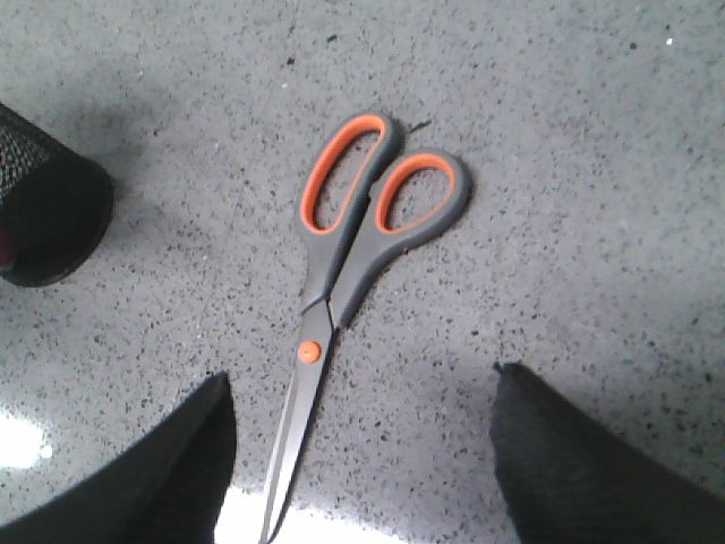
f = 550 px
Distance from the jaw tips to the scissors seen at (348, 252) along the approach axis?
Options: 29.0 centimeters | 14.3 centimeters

14.3 centimeters

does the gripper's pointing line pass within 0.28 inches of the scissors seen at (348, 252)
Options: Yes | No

No

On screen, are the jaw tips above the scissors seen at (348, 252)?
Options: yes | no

no

